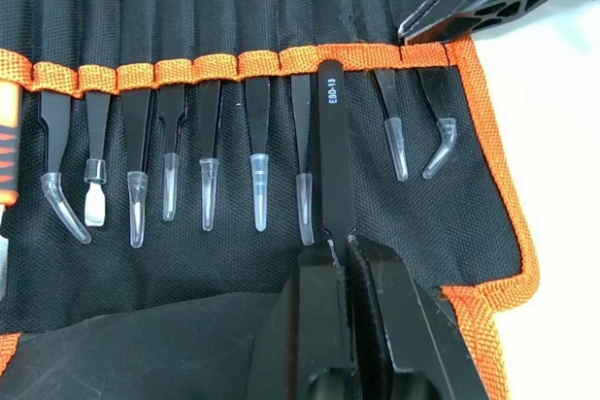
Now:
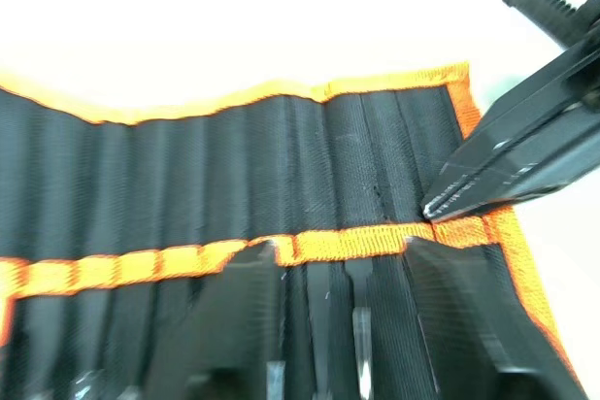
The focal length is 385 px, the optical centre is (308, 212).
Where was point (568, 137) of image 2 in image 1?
out of view
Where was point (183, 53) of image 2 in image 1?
out of view
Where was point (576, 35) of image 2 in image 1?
out of view
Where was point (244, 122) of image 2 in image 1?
out of view
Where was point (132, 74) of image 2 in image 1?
out of view
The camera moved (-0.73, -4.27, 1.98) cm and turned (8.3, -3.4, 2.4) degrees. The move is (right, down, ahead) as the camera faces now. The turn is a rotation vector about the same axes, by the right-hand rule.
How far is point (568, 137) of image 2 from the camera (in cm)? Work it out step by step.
Match in image 1: out of view, so can't triangulate
Estimated depth: about 10.9 cm
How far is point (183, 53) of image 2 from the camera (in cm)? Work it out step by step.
Match in image 1: out of view, so can't triangulate
Estimated depth: about 16.6 cm
